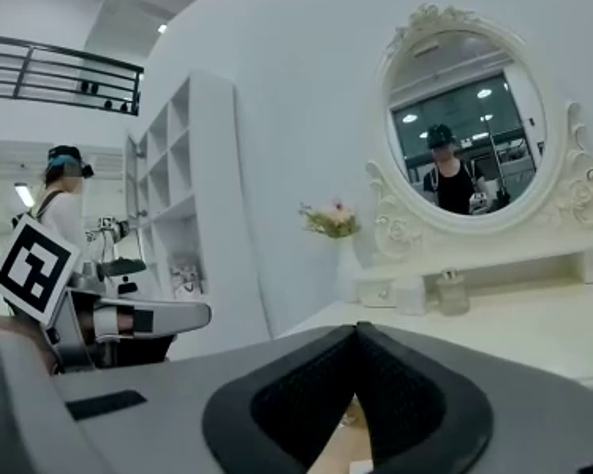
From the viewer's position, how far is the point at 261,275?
3.693 ft

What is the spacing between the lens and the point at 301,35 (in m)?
0.824

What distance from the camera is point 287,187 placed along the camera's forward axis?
37.28 inches

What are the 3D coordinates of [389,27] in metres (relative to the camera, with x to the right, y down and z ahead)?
(0.270, -0.688, 0.565)

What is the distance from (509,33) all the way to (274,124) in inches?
35.70

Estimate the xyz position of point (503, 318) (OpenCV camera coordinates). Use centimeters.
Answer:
(36.1, 16.3, 32.3)

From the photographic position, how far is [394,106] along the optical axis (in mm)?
615

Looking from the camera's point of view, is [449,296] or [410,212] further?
[410,212]

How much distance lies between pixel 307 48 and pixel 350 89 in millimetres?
325

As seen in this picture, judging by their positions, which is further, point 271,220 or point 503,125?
point 271,220

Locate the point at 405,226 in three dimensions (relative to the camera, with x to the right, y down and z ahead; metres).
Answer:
(0.302, -0.024, 0.618)

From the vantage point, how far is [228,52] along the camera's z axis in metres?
1.209

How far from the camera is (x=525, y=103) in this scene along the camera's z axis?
0.367 meters

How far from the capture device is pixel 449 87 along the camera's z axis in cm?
49.8

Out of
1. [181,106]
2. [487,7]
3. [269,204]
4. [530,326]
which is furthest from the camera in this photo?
[181,106]

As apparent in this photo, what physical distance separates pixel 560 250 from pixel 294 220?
2.731 ft

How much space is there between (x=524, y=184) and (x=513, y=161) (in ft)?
0.213

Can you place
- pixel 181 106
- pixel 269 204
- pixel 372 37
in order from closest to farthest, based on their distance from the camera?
pixel 372 37 < pixel 269 204 < pixel 181 106

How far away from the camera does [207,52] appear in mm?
1390

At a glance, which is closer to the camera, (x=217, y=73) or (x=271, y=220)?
(x=271, y=220)

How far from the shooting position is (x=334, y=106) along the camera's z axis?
0.750 meters

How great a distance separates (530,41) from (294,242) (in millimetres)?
1022

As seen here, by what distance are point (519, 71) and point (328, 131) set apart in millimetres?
629
